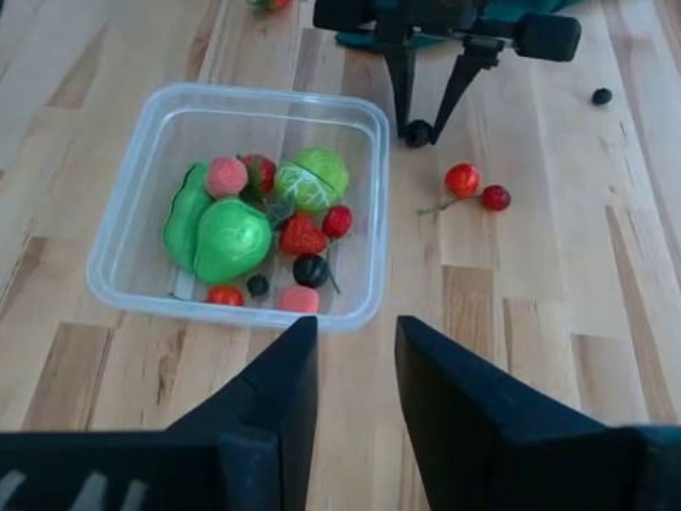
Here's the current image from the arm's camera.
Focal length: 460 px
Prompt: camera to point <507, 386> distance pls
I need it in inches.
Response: That's 2.8 inches.

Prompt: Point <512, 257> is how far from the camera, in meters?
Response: Roughly 0.361 meters.

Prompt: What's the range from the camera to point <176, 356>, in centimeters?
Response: Approximately 30.7 centimeters.

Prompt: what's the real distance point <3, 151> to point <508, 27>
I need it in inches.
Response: About 16.6 inches.

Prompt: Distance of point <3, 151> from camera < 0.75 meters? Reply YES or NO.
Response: YES

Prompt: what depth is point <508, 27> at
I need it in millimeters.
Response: It's about 346 millimeters away.

